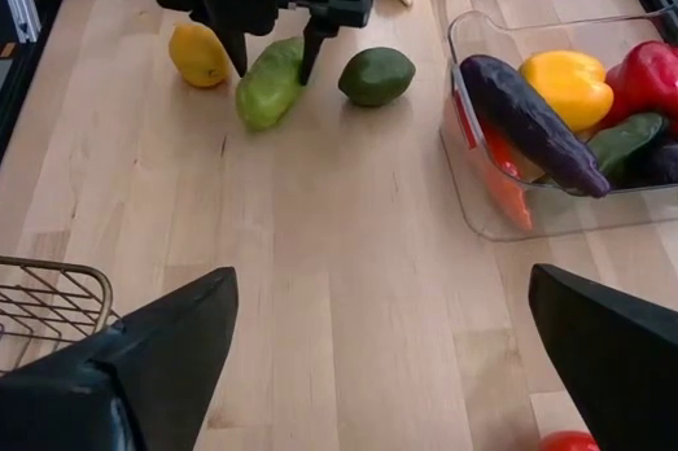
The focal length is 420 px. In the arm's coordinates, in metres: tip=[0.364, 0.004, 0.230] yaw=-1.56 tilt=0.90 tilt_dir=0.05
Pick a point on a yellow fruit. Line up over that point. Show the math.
Yellow fruit: at (198, 52)
Where the gripper would land: (368, 407)
Gap right in the image ≈ -0.158 m
Gap up in the image ≈ 0.322 m
Image right, in the arm's axes = (cos(yaw), sin(yaw)) = (cos(-1.56), sin(-1.56)) = (0.011, -1.000)
Image up, in the arm's axes = (-sin(yaw), cos(yaw)) = (1.000, 0.011)
Move = gap right × image right + gap up × image up = -0.158 × (0.011, -1.000) + 0.322 × (1.000, 0.011) = (0.320, 0.162) m
Target = tip + move = (0.364, 0.004) + (0.320, 0.162) = (0.684, 0.166) m
Length of the move = √(0.320² + 0.162²) = 0.359 m
Lined up before moving (within 0.02 m)? 0.359 ≥ 0.02, so no
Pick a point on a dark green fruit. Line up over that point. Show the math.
Dark green fruit: at (376, 75)
Where the gripper would land: (368, 407)
Gap right in the image ≈ 0.019 m
Gap up in the image ≈ 0.281 m
Image right, in the arm's axes = (cos(yaw), sin(yaw)) = (cos(-1.56), sin(-1.56)) = (0.011, -1.000)
Image up, in the arm's axes = (-sin(yaw), cos(yaw)) = (1.000, 0.011)
Move = gap right × image right + gap up × image up = 0.019 × (0.011, -1.000) + 0.281 × (1.000, 0.011) = (0.281, -0.016) m
Target = tip + move = (0.364, 0.004) + (0.281, -0.016) = (0.645, -0.012) m
Length of the move = √(0.281² + (-0.016)²) = 0.281 m
Lined up before moving (within 0.02 m)? 0.281 ≥ 0.02, so no
